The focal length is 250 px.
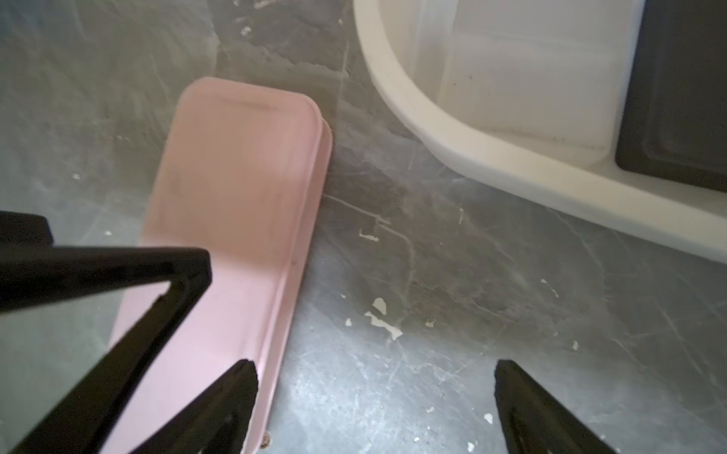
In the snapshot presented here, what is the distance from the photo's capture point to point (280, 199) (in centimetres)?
14.1

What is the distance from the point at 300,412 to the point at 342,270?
0.280 feet

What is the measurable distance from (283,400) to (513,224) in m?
0.173

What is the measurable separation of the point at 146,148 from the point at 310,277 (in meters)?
0.151

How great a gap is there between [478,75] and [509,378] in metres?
0.149

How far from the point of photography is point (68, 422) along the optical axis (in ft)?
0.209

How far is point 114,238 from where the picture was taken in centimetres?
18.2

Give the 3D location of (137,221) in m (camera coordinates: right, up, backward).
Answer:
(-0.164, 0.005, -0.181)

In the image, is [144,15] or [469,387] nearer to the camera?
[469,387]

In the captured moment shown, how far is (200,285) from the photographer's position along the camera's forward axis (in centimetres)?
10.1

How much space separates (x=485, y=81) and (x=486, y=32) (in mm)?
26

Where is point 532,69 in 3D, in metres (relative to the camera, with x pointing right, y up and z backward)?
(0.095, 0.086, -0.148)

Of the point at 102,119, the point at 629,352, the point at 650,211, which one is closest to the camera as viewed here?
the point at 650,211

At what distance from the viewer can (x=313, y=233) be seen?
16.6 cm

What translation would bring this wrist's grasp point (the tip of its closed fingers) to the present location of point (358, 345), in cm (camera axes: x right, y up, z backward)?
(-0.7, -1.6, -6.1)

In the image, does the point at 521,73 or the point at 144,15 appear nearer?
the point at 521,73

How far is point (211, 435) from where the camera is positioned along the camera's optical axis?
0.075 m

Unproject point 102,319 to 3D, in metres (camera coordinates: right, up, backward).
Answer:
(-0.185, -0.059, -0.177)

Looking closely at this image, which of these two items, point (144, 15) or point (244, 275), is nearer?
point (244, 275)

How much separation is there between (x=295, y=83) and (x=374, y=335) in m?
0.165

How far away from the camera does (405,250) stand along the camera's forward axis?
15.8 centimetres

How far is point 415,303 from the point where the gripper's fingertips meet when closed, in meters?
0.066

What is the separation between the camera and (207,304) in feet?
0.466

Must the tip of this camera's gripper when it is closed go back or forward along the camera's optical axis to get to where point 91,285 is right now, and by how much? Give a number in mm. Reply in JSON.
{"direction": "back", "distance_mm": 35}

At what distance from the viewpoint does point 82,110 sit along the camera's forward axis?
195 mm

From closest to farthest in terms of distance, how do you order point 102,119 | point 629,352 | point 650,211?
point 650,211 → point 629,352 → point 102,119

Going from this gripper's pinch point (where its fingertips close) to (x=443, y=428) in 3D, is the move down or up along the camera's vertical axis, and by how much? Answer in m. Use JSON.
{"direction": "down", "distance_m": 0.057}
